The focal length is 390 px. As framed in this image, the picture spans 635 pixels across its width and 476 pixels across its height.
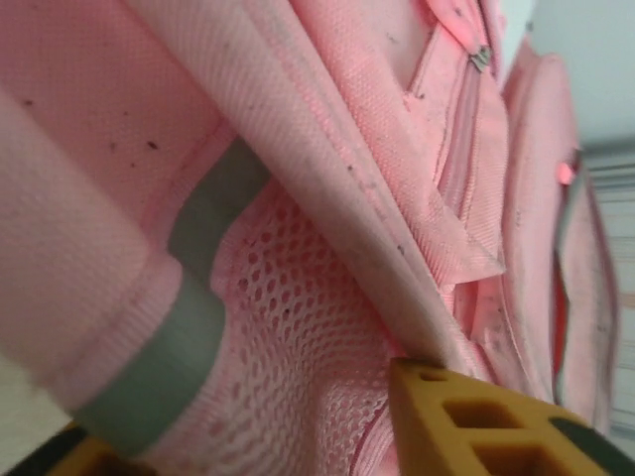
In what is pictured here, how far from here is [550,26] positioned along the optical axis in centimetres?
52.5

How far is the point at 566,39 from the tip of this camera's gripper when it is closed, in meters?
0.652

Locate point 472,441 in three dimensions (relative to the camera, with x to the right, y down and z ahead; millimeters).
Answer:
(24, 32, 59)

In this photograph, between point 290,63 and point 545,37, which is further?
point 545,37

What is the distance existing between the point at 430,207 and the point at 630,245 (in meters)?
0.823

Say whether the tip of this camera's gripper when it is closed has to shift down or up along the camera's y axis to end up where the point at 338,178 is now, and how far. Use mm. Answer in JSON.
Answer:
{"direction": "up", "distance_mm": 45}

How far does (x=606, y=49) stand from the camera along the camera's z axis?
54.7 centimetres

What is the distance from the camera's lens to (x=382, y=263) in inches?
3.15

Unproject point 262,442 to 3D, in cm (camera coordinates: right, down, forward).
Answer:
(-0.8, 3.4, 6.3)

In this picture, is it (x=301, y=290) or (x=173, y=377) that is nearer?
(x=173, y=377)

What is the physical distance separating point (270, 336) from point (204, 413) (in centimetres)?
2.1

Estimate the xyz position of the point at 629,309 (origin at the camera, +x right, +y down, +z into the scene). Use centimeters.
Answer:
(57.8, 13.6, 69.9)

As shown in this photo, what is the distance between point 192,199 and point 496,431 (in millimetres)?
68

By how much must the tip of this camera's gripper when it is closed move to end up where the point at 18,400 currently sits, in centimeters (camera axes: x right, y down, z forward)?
(-8.5, 1.3, 1.5)

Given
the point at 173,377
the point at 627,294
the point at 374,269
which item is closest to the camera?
the point at 173,377

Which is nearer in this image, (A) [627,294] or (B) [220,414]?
(B) [220,414]

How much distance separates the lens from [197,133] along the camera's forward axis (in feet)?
0.265

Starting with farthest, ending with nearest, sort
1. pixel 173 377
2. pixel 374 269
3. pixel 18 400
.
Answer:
pixel 18 400 → pixel 374 269 → pixel 173 377

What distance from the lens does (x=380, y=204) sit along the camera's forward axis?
0.267 ft

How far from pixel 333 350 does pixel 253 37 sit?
2.52 inches

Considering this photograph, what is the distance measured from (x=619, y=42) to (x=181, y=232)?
694 millimetres

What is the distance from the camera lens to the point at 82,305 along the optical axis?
50 mm

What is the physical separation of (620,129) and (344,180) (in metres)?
0.895

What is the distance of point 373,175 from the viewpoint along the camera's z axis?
0.270ft

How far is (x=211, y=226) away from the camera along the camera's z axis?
0.258ft

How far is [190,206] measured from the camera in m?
0.078

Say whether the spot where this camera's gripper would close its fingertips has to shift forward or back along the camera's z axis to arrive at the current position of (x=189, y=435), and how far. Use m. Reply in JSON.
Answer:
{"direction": "back", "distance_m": 0.039}
